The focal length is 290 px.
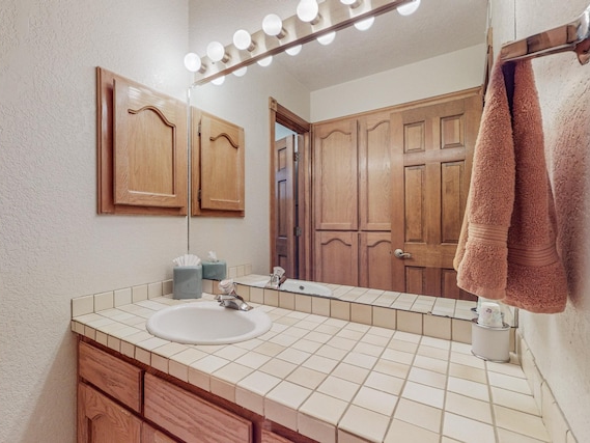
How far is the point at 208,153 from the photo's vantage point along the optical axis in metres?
1.49

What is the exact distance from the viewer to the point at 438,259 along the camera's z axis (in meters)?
0.91

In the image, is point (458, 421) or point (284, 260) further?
point (284, 260)

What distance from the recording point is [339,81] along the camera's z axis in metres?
1.07

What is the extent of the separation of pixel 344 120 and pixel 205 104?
32.7 inches

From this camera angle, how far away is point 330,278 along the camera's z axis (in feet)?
3.66

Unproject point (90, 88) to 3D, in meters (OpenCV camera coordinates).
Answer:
(-0.78, -0.51, 1.07)

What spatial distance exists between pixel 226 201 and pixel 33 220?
30.0 inches

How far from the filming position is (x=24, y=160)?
90cm

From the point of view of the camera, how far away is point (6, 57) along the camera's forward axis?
865 millimetres

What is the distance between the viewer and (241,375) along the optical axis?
0.64 meters

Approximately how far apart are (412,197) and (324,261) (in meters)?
0.40

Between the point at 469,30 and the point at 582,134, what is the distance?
68cm

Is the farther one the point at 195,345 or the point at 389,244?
the point at 389,244

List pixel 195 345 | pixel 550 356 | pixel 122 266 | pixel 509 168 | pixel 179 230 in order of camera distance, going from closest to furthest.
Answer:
1. pixel 509 168
2. pixel 550 356
3. pixel 195 345
4. pixel 122 266
5. pixel 179 230

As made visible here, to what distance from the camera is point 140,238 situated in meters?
1.25

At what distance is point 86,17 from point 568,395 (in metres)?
1.68

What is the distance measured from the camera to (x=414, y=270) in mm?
942

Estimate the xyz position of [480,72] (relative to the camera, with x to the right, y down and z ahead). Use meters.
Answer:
(0.54, -0.43, 0.85)

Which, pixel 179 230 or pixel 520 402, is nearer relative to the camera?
pixel 520 402

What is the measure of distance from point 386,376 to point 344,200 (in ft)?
1.91

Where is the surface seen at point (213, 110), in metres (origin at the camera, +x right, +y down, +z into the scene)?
(-0.43, -0.58, 1.50)

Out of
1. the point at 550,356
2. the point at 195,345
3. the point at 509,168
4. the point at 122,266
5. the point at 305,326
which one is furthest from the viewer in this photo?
the point at 122,266
